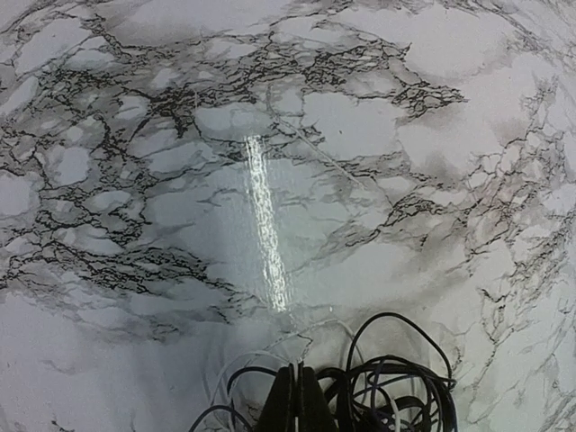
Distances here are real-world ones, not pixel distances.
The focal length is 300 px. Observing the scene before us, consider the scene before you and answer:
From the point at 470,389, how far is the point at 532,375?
0.08 m

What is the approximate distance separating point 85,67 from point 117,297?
0.442 ft

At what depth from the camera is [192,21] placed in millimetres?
151

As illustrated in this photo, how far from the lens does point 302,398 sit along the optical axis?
0.07 m

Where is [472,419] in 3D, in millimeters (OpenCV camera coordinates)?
(126, 139, 157)

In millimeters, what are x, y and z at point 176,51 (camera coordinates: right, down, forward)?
(-67, -98, 148)

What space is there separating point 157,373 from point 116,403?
32 mm

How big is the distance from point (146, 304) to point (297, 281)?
0.07m

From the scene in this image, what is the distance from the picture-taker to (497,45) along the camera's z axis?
20.6 centimetres

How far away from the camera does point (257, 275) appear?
0.469 ft

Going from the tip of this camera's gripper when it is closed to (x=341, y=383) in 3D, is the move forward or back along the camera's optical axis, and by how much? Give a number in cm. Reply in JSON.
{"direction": "forward", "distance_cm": 4.4}

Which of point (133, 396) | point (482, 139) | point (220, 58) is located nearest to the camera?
point (133, 396)

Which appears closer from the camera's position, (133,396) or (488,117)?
(133,396)

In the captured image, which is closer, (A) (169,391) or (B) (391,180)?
(A) (169,391)

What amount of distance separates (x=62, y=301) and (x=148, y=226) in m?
0.06

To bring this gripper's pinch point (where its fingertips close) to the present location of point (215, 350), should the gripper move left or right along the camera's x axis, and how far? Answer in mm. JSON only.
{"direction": "left", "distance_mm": 38}

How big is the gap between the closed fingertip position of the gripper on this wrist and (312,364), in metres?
0.05

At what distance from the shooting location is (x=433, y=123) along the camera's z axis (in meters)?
0.17

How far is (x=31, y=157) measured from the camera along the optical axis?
0.408ft

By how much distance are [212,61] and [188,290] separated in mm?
123

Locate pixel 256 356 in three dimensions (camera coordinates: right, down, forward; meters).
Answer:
(-0.018, 0.065, 0.138)

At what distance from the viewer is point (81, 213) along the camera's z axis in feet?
0.42

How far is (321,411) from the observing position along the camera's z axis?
6.5 centimetres

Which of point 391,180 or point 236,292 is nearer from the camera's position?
point 236,292

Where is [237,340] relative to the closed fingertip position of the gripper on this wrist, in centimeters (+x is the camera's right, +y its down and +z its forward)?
(-2.8, 0.4, 4.4)

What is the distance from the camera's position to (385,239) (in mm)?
158

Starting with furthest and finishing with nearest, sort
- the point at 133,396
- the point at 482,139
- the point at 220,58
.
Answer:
the point at 482,139 > the point at 220,58 > the point at 133,396
